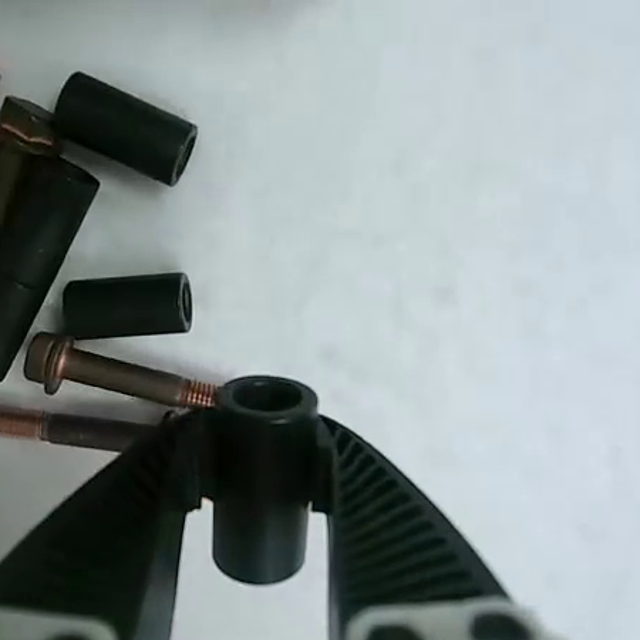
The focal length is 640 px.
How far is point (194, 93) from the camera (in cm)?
17.5
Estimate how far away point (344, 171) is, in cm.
18.0
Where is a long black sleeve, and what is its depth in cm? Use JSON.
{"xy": [22, 269], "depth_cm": 17.5}
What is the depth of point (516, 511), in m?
0.211
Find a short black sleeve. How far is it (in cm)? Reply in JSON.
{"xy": [260, 499], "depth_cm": 12.2}
